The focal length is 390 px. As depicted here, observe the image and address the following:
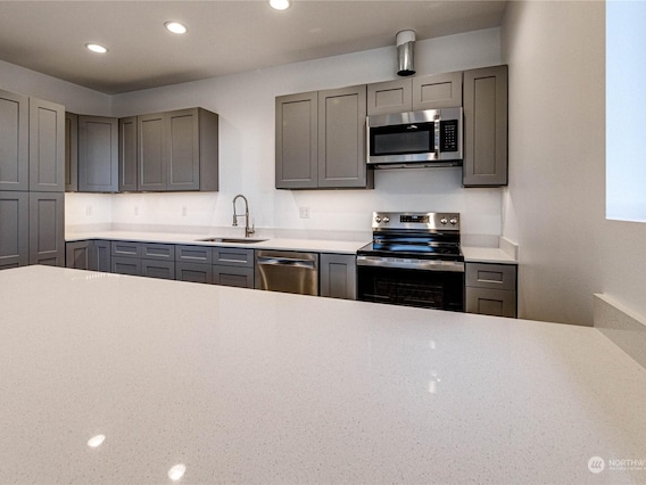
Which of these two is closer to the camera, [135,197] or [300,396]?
[300,396]

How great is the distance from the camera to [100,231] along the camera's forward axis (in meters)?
4.45

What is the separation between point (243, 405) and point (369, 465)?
20 centimetres

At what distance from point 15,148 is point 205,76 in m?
1.83

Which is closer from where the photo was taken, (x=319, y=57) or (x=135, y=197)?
(x=319, y=57)

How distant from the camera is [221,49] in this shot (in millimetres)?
3273

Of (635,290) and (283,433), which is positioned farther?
(635,290)

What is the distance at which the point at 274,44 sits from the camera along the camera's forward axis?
10.5 feet

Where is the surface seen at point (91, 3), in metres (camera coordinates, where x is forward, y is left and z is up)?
(2.53, 1.56, 1.60)

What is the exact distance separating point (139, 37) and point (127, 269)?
2056mm

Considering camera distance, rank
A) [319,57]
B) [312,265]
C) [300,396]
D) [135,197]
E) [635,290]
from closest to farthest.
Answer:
1. [300,396]
2. [635,290]
3. [312,265]
4. [319,57]
5. [135,197]

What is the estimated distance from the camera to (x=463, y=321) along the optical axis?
98cm

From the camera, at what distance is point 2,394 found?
1.88ft

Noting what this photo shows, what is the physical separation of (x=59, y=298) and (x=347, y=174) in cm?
230

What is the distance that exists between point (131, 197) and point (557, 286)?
14.4ft

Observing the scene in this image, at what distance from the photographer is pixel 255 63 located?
142 inches

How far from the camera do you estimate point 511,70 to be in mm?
2524

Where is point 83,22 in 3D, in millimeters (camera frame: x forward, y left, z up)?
(2763, 1761, 1617)

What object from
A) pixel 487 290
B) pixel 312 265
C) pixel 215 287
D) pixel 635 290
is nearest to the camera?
pixel 635 290

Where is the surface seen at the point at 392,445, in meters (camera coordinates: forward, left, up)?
(0.47, -0.08, -0.25)

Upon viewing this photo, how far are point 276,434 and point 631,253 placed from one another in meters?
0.81

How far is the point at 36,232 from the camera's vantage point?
10.8ft

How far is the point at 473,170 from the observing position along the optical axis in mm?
2759
